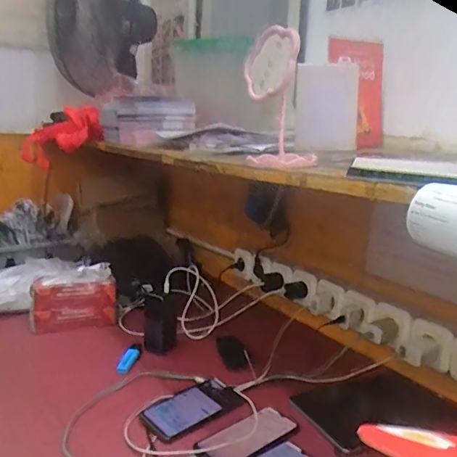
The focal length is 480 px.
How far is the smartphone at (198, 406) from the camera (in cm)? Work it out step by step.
Edges: (149, 430), (231, 387)
Actual size across the view ≈ 15.6 cm
Size in the image = √((231 − 149)² + (430 − 387)²) = 93 px
Depth = focal length × actual size / size in the image = 480 × 15.6 / 93 = 80.5 cm
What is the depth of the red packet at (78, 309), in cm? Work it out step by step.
Edges: (30, 307), (116, 305)
Actual size across the view ≈ 19.3 cm
Size in the image = √((116 − 30)² + (307 − 305)²) = 86 px
Depth = focal length × actual size / size in the image = 480 × 19.3 / 86 = 107.7 cm
